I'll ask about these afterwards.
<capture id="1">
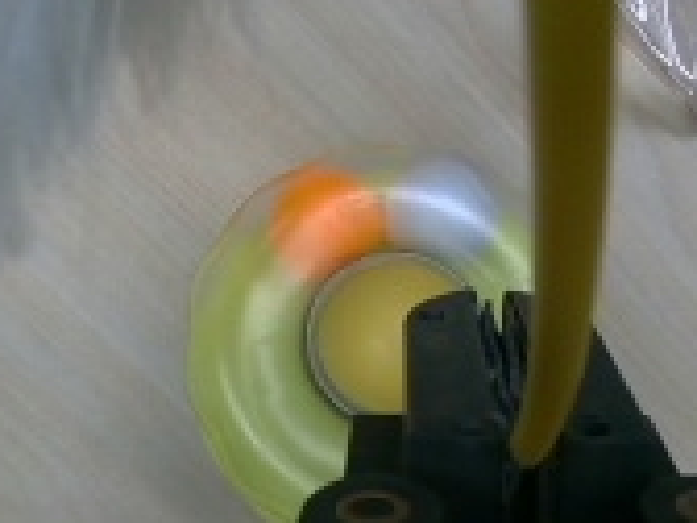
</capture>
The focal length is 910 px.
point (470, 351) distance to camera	10.4 cm.
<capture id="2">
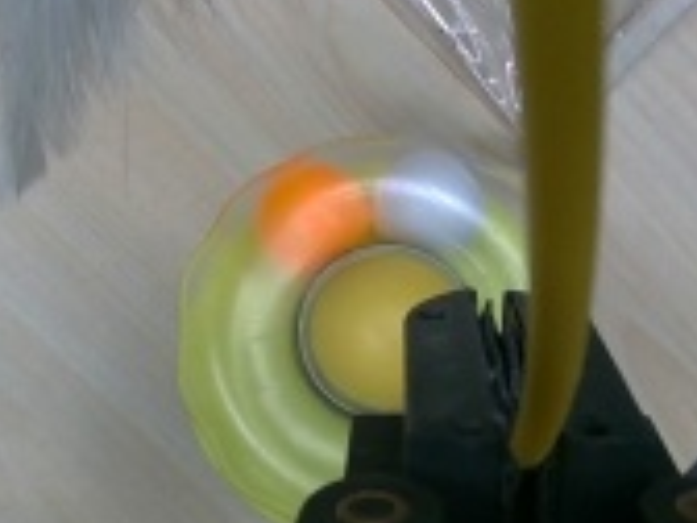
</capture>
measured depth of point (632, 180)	31.9 cm.
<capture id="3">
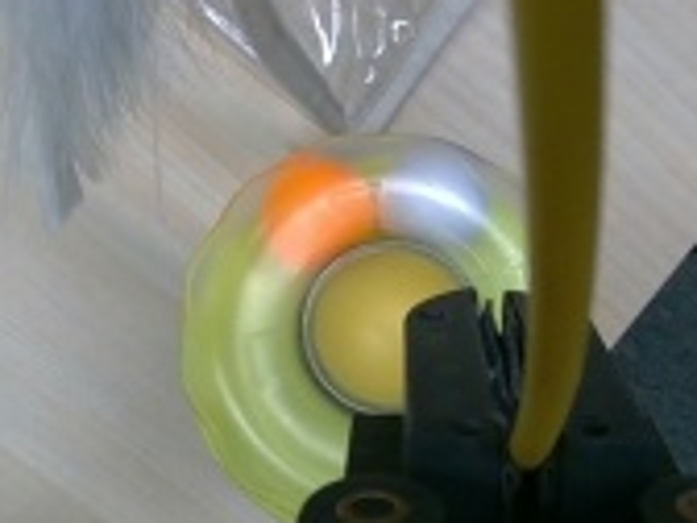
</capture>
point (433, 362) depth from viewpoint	9.8 cm.
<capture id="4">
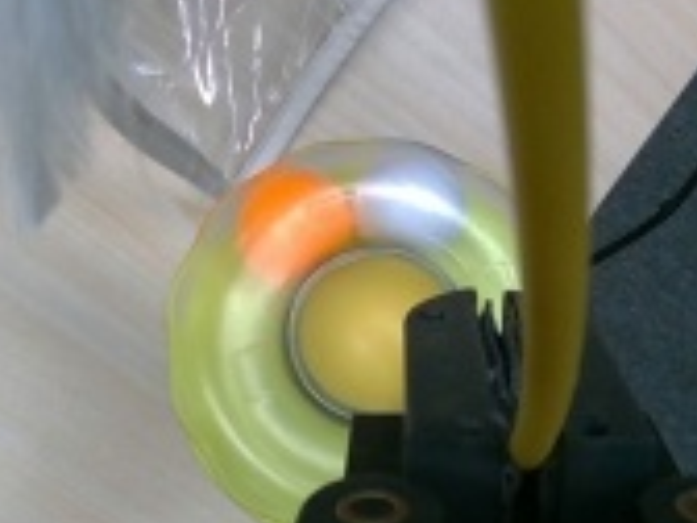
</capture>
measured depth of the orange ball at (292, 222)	16.6 cm.
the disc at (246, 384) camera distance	16.2 cm.
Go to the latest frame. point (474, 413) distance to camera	8.5 cm.
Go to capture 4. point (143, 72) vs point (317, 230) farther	Point (143, 72).
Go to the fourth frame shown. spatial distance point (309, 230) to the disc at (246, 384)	3.0 cm.
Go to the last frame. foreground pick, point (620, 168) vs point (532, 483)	Point (532, 483).
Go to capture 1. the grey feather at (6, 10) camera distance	24.7 cm.
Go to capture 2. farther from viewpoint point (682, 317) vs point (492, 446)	Point (682, 317).
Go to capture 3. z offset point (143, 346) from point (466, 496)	25.1 cm.
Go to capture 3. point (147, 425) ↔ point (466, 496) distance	26.9 cm.
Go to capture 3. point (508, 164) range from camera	34.0 cm.
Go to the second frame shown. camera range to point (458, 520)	8.1 cm.
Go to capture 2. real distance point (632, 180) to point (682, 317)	5.4 cm.
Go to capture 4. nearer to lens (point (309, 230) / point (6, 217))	Point (309, 230).
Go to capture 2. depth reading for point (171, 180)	30.2 cm.
